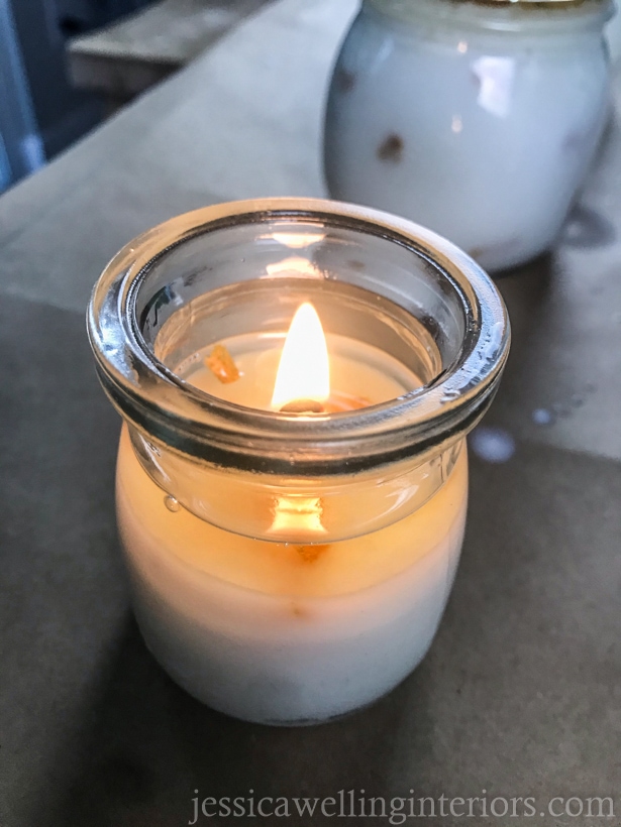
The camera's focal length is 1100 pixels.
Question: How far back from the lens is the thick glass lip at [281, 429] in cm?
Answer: 14.9

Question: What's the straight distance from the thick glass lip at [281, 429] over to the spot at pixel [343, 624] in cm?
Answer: 3.8

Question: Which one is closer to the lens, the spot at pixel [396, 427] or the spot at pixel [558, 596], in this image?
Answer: spot at pixel [396, 427]

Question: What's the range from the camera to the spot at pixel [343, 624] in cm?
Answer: 17.0

